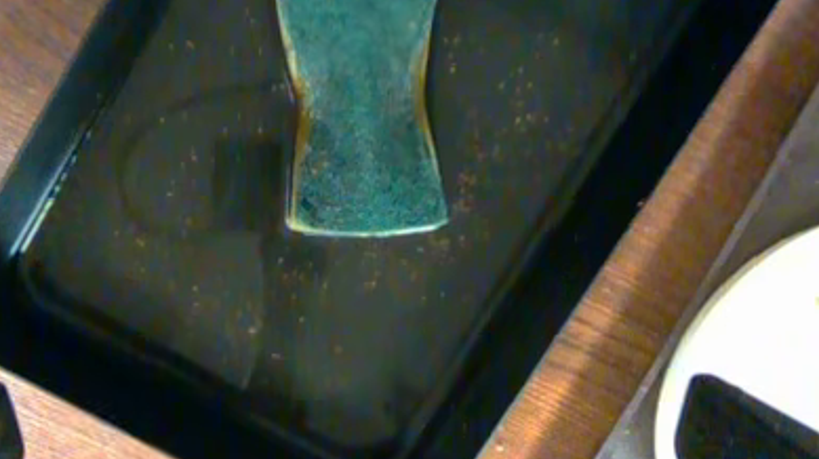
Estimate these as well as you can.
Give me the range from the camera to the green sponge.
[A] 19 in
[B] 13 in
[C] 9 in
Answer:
C
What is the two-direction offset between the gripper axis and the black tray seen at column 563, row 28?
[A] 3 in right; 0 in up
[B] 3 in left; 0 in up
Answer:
A
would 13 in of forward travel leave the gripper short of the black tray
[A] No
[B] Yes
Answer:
A
